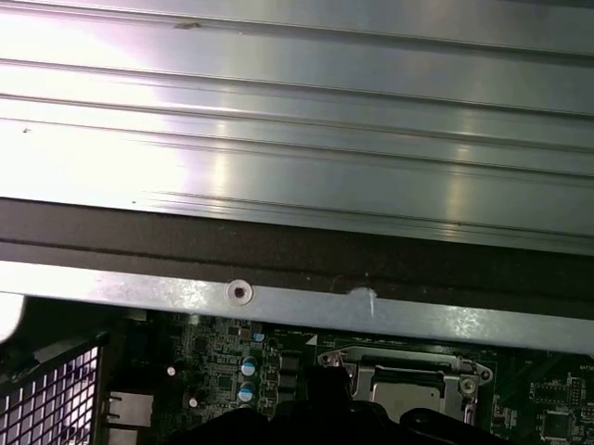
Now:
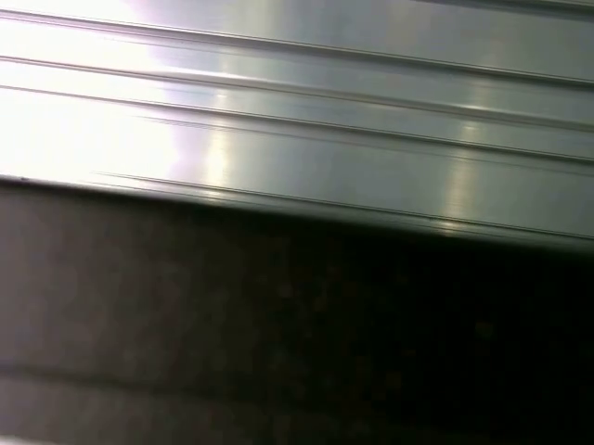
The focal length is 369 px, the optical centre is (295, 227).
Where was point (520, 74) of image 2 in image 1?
[505, 108]
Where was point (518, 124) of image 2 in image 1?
[505, 146]
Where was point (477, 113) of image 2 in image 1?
[474, 139]
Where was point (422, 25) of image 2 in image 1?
[429, 71]
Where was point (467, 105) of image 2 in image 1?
[466, 132]
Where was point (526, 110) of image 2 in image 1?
[511, 135]
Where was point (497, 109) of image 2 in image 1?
[489, 135]
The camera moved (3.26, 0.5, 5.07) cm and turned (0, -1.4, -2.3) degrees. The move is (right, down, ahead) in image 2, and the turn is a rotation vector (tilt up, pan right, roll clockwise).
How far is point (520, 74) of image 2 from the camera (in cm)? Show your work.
In image 1: (505, 108)
Lens distortion: small
Without the rotation = (505, 108) rotated by (0, 1.4, 2.3) degrees = (522, 115)
Shift in y = 115 − 74 = 41 px
Pixels from centre = 115 − 227 = -112 px
Depth = (focal length × move down − pixels from centre × move ahead) ÷ shift = (369 × 0.5 − (-112) × 5.07) ÷ 41 = (184.5 − (-567.84)) ÷ 41 = 752.34 ÷ 41 = 18.3 cm
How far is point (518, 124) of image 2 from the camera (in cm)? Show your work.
In image 1: (505, 146)
Lens distortion: small
Without the rotation = (505, 146) rotated by (0, 1.4, 2.3) degrees = (520, 154)
Shift in y = 154 − 124 = 30 px
Pixels from centre = 154 − 227 = -73 px
Depth = (focal length × move down − pixels from centre × move ahead) ÷ shift = (369 × 0.5 − (-73) × 5.07) ÷ 30 = (184.5 − (-370.11)) ÷ 30 = 554.61 ÷ 30 = 18.5 cm
